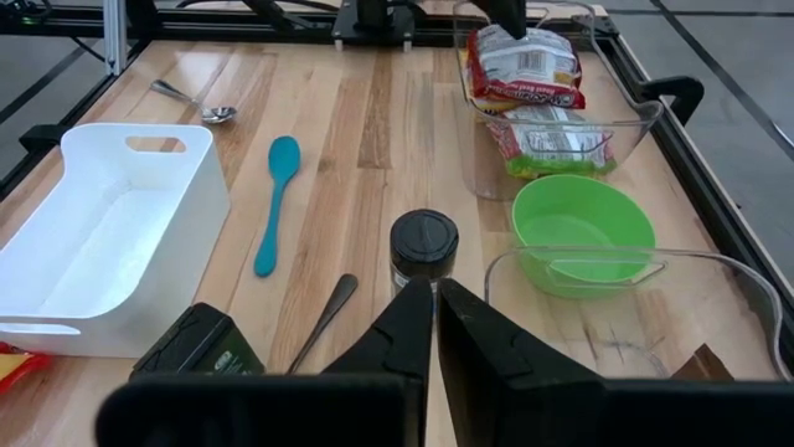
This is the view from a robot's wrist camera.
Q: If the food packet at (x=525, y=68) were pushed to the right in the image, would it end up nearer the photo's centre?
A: No
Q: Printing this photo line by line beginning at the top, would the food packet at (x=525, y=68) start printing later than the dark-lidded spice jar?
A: No
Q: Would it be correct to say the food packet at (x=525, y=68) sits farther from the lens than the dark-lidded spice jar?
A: Yes
